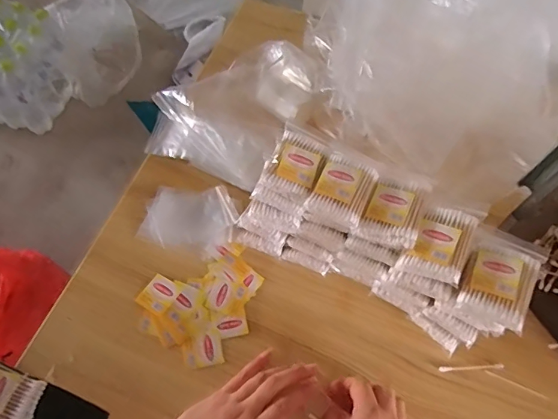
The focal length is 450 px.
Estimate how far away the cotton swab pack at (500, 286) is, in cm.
43.4
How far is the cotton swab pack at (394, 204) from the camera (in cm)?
46.3
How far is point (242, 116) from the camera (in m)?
0.615
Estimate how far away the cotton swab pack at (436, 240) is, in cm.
44.7
